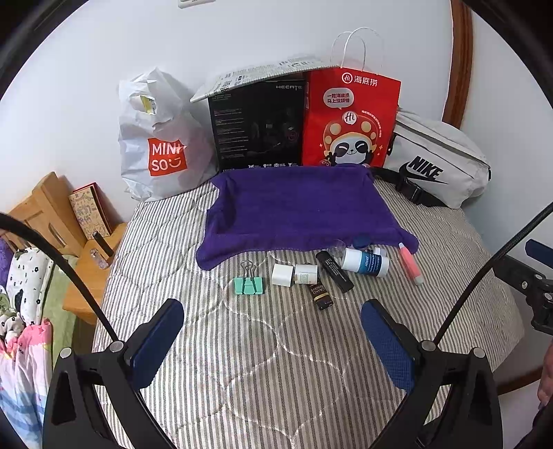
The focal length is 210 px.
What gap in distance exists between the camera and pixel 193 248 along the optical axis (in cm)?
37.0

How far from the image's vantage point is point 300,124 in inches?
17.04

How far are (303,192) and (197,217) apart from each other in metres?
0.235

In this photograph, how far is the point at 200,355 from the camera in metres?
0.247

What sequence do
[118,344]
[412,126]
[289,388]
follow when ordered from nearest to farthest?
[118,344]
[289,388]
[412,126]

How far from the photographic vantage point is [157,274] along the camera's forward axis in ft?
1.100

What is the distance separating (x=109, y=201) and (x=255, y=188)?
59.3 cm

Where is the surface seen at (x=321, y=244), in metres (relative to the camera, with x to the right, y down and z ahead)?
(0.081, 0.007, 0.350)

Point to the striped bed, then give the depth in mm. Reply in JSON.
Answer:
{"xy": [263, 363], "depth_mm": 242}

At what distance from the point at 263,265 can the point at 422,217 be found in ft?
1.281

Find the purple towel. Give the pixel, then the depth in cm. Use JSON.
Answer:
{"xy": [297, 211], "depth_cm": 42.0}

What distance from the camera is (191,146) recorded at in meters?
0.381

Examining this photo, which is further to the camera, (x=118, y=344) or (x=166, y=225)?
(x=166, y=225)

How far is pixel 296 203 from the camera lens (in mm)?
434

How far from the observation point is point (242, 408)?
20.0cm

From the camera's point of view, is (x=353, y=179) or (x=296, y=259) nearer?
(x=296, y=259)

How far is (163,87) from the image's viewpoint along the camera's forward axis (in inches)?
11.11

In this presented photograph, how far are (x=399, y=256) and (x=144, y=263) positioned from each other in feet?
1.569

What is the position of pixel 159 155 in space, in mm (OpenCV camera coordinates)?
(-237, -175, 370)
